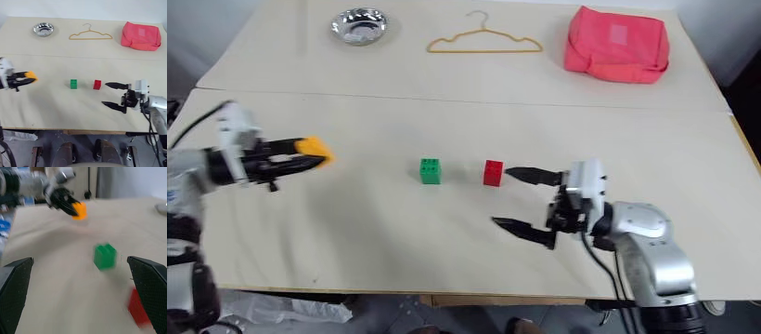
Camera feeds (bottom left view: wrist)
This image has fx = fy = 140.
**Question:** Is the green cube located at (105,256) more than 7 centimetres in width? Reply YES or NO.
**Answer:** NO

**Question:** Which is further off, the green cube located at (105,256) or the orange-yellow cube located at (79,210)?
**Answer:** the orange-yellow cube

